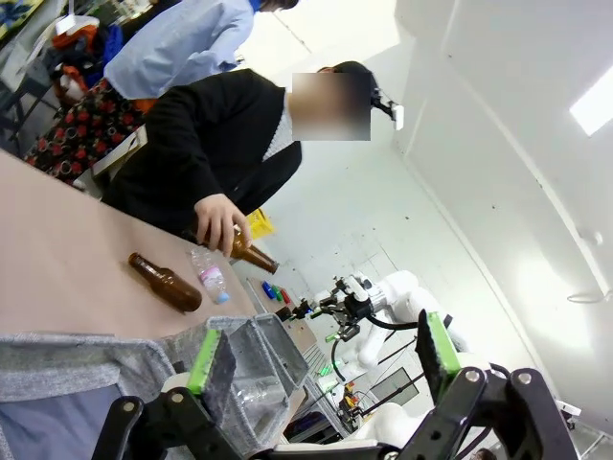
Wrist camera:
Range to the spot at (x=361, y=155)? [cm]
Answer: 373.6
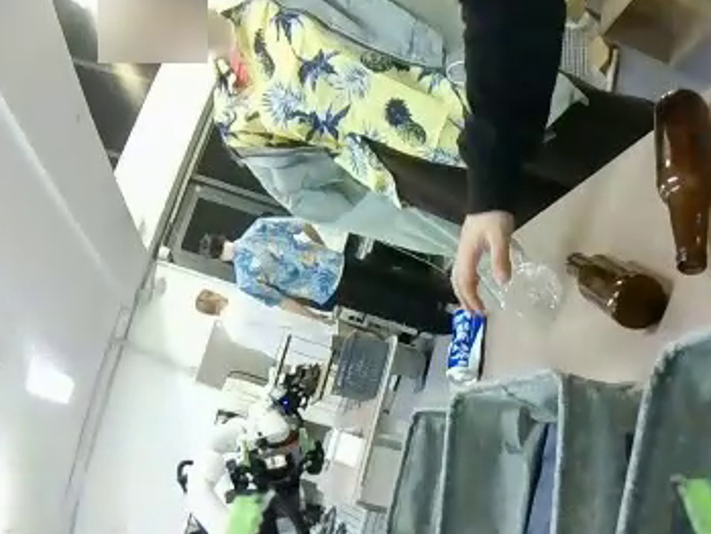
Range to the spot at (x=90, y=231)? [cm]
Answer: 436.2
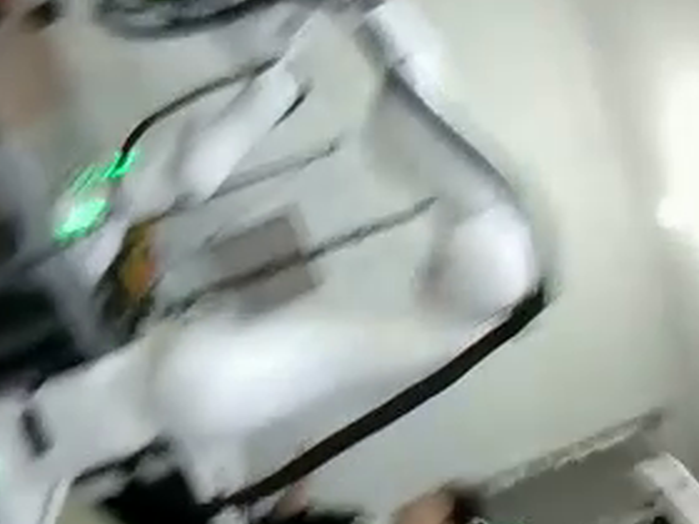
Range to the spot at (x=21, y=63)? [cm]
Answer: 220.2
